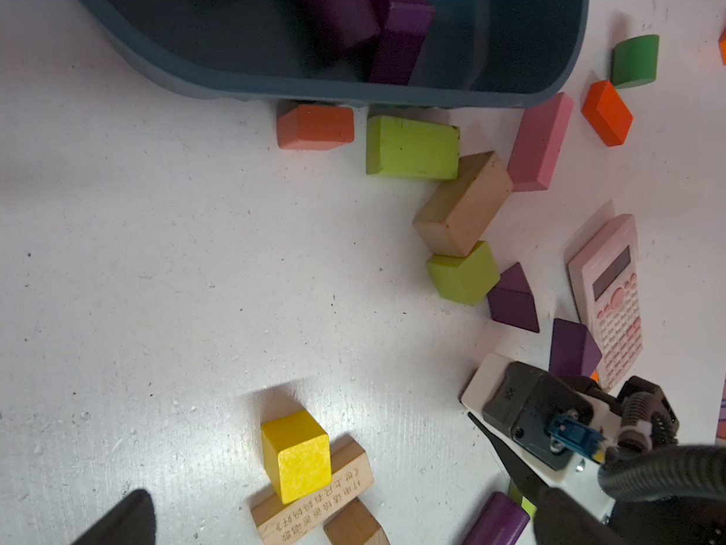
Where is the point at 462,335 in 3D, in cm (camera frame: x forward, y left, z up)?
(29.2, -7.3, -4.4)

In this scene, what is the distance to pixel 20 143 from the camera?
0.149 m

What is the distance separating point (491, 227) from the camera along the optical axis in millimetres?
294

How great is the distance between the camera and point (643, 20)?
0.361 m

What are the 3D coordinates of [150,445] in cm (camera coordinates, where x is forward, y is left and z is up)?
(18.6, 10.6, -8.0)

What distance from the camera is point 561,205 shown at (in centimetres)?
33.5

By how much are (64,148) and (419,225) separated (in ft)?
0.605

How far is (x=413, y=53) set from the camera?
0.715ft

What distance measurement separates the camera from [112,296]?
6.73 inches

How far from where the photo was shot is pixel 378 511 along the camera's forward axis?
0.270 metres

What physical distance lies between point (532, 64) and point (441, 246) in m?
0.108

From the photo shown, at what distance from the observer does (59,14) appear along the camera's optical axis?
0.498ft

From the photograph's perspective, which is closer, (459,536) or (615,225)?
(459,536)

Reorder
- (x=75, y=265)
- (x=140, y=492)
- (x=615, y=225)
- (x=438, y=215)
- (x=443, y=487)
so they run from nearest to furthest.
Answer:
1. (x=140, y=492)
2. (x=75, y=265)
3. (x=438, y=215)
4. (x=443, y=487)
5. (x=615, y=225)

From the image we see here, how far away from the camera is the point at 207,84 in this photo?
12.4cm

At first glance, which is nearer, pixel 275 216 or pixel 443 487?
pixel 275 216

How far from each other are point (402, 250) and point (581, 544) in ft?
0.617

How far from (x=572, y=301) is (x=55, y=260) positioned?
0.375 metres

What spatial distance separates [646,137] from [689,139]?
87 millimetres

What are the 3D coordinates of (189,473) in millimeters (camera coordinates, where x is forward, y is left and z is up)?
(198, 91, -99)

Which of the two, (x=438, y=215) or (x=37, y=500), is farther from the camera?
(x=438, y=215)

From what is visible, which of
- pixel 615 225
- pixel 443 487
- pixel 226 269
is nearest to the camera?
pixel 226 269

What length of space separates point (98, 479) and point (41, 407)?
42 mm
